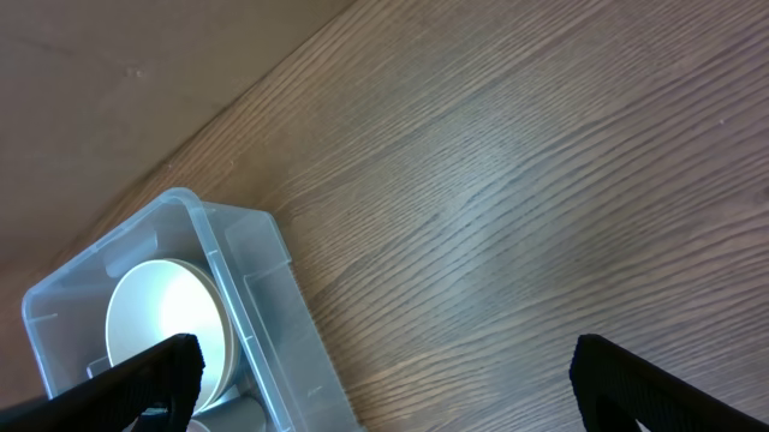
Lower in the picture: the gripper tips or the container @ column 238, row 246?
The gripper tips.

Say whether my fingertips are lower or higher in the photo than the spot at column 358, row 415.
Higher.

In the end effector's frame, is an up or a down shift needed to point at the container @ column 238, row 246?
Down.

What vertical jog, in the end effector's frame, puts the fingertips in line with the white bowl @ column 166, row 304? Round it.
8in down.

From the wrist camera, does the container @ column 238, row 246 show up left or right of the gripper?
Left.

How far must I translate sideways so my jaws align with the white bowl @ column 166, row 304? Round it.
10in left.

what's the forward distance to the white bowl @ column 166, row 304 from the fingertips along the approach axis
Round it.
About 11in.

